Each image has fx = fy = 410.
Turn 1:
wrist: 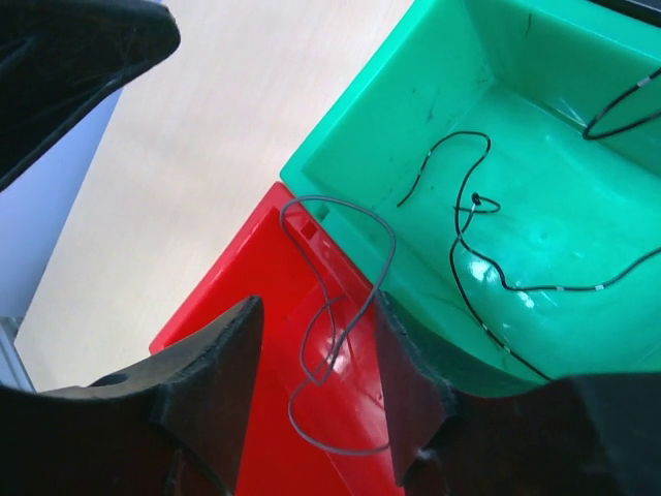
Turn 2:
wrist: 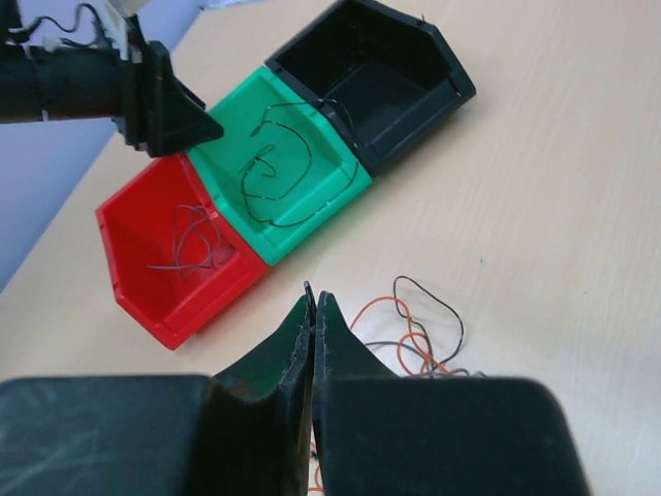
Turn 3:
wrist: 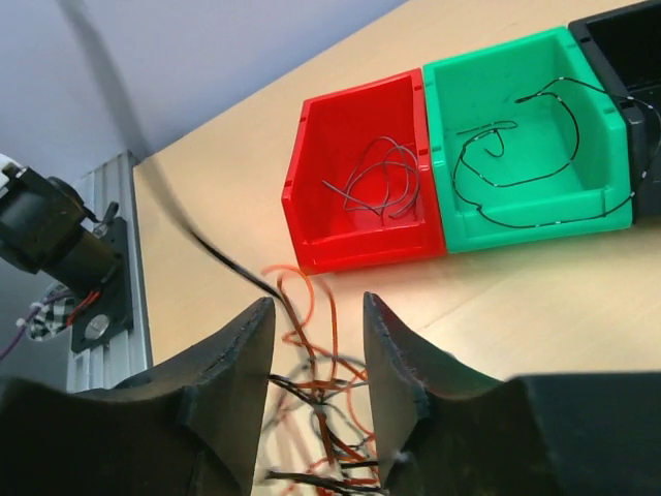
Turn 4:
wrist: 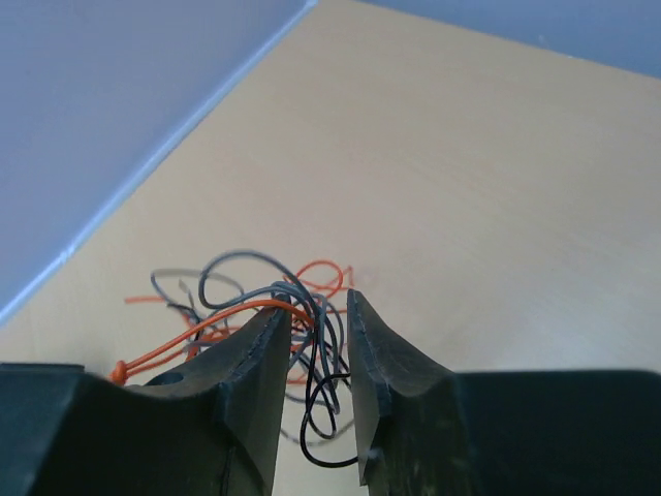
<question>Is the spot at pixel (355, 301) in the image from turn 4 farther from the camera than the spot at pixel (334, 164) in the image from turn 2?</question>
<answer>nope</answer>
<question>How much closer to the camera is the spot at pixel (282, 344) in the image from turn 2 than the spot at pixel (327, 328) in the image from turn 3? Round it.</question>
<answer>0.24 meters</answer>
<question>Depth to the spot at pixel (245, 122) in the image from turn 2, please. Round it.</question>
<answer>0.44 meters</answer>
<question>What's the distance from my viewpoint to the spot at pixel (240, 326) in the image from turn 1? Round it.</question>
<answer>0.11 meters</answer>
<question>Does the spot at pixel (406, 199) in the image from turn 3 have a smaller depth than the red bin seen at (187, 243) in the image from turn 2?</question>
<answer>yep</answer>
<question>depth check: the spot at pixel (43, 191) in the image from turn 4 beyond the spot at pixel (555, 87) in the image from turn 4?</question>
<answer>yep</answer>
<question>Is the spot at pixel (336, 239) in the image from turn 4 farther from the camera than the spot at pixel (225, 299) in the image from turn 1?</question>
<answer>yep</answer>
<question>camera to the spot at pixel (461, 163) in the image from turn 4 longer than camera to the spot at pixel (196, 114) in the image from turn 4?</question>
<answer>nope</answer>
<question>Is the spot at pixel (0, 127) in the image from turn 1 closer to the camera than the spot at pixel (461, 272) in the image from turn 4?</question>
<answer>yep</answer>
